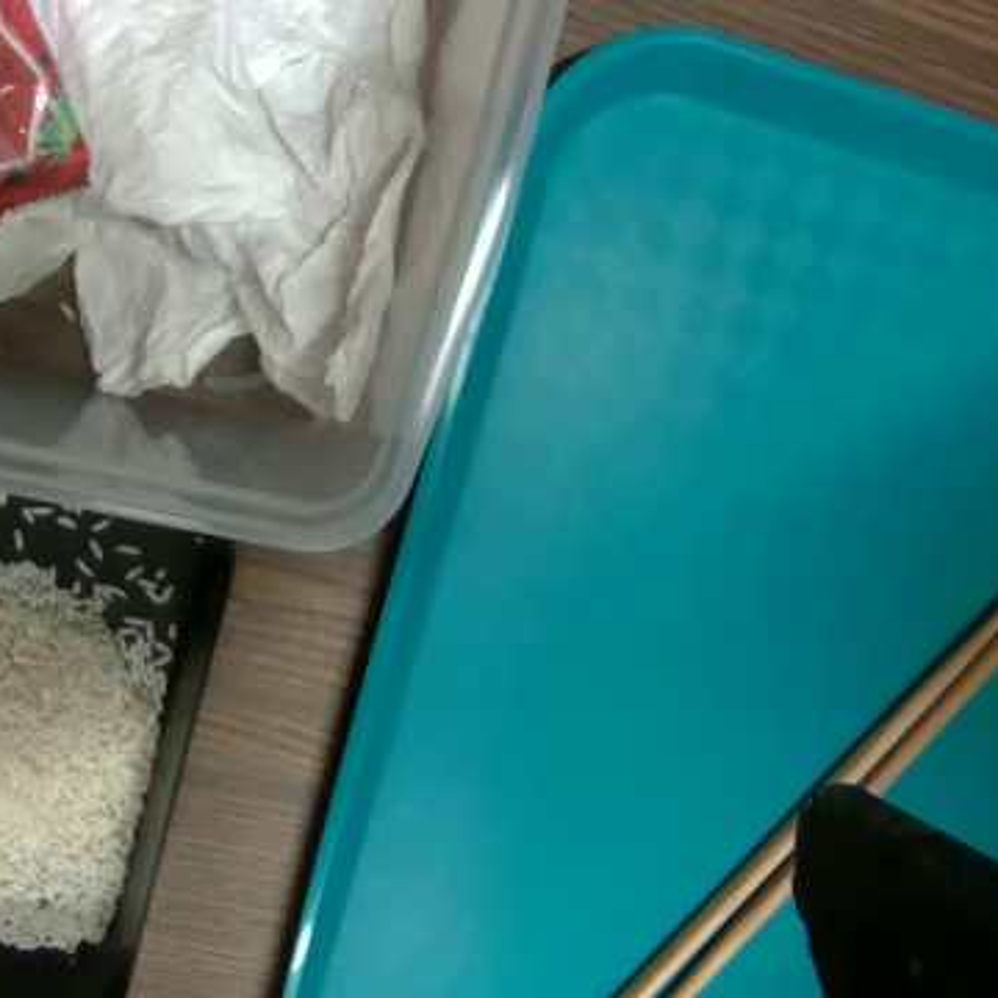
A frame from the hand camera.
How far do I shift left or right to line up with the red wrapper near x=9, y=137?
Roughly 8.8 centimetres to the left.
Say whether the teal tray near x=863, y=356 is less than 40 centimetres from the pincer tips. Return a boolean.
True
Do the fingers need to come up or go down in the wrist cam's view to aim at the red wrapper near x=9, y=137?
Should be up.
